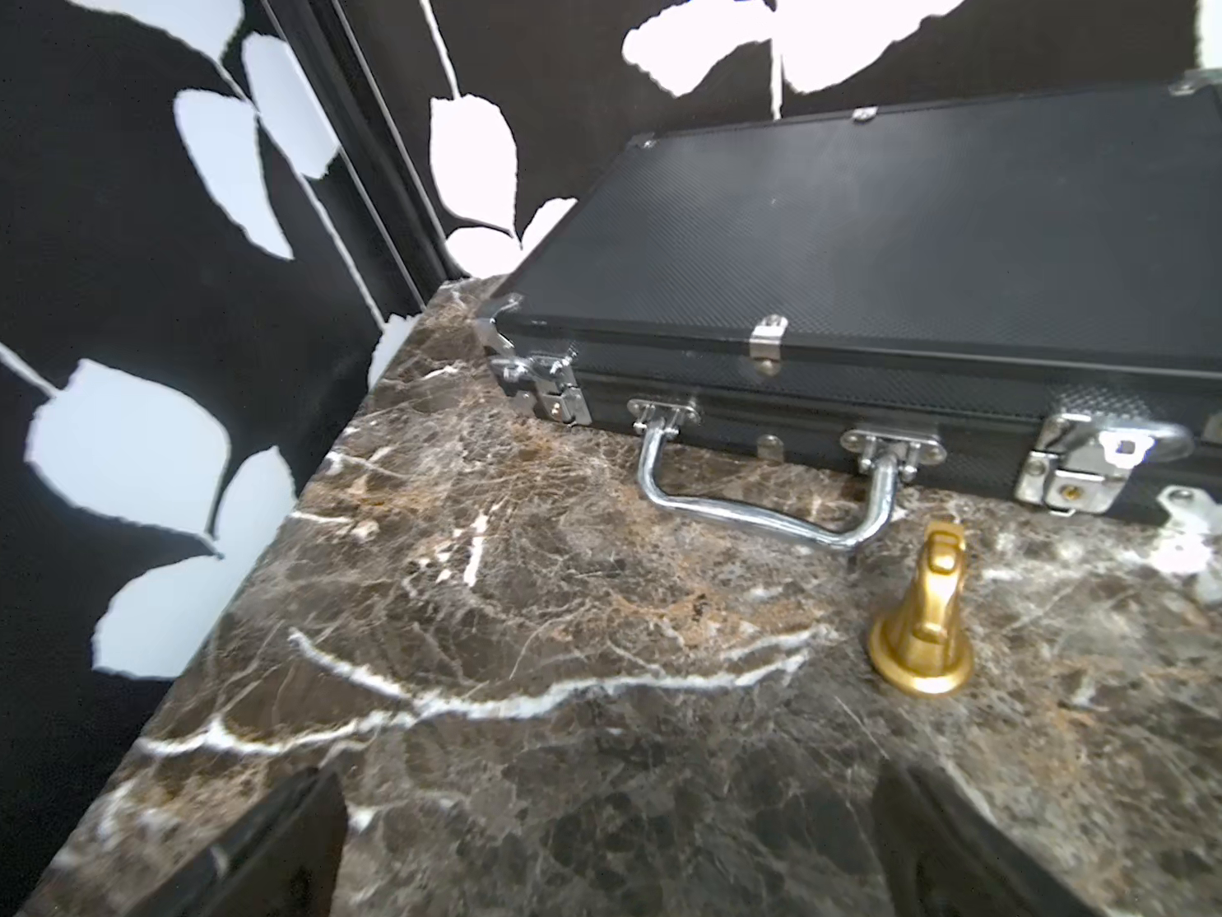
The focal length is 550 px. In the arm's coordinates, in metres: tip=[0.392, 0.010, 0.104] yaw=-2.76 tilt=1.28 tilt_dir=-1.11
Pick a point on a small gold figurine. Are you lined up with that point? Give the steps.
Small gold figurine: at (922, 625)
Spot straight below the gripper: (681, 907)
Error right in the image ≈ 0.076 m
Error up in the image ≈ 0.047 m
Image right, in the arm's axes = (cos(yaw), sin(yaw)) = (cos(-2.76), sin(-2.76)) = (-0.928, -0.372)
Image up, in the arm's axes = (-sin(yaw), cos(yaw)) = (0.372, -0.928)
Move = error right × image right + error up × image up = 0.076 × (-0.928, -0.372) + 0.047 × (0.372, -0.928) = (-0.053, -0.072) m
New position = tip + move = (0.392, 0.010) + (-0.053, -0.072) = (0.339, -0.062) m
Distance to move = √((-0.053)² + (-0.072)²) = 0.089 m
Lined up (within 0.02 m)? 0.089 ≥ 0.02, so no
